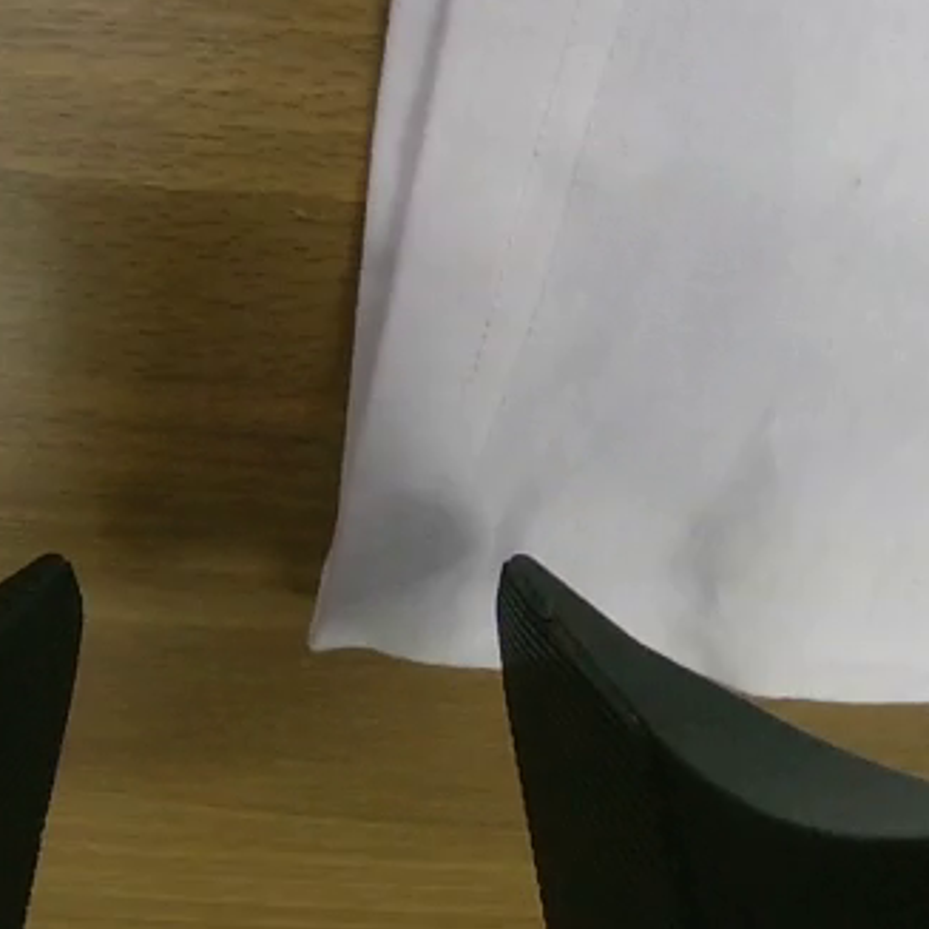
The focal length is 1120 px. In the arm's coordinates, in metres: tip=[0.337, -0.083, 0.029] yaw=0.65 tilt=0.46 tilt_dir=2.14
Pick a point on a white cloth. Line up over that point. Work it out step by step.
White cloth: pixel (796, 294)
Going straight down, the gripper lands at: (281, 527)
Gap right in the image ≈ 0.070 m
Gap up in the image ≈ 0.035 m
Image right, in the arm's axes = (cos(yaw), sin(yaw)) = (cos(0.65), sin(0.65)) = (0.796, 0.605)
Image up, in the arm's axes = (-sin(yaw), cos(yaw)) = (-0.605, 0.796)
Move = gap right × image right + gap up × image up = 0.070 × (0.796, 0.605) + 0.035 × (-0.605, 0.796) = (0.035, 0.070) m
Goal = tip + move = (0.337, -0.083) + (0.035, 0.070) = (0.372, -0.013) m
Length of the move = √(0.035² + 0.070²) = 0.078 m
Lined up before moving (within 0.02 m)? 0.078 ≥ 0.02, so no
